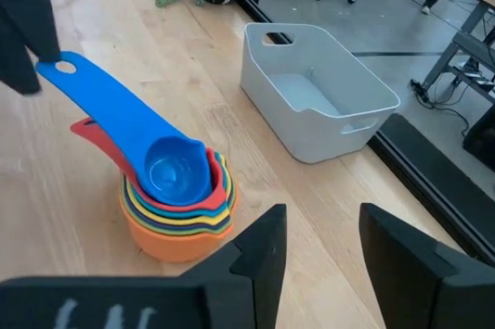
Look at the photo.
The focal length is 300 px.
Q1. Going by the photo, to move the basket located at (325, 103) to where the blue measuring cup is, would you go right or left?
A1. left

Q2. Direction in the image for moving the blue measuring cup to the basket located at (325, 103)? Answer up or down.
A2. up

Q3. To get the blue measuring cup over to the basket located at (325, 103), would it have to move closer to the camera or farther from the camera?
A3. farther

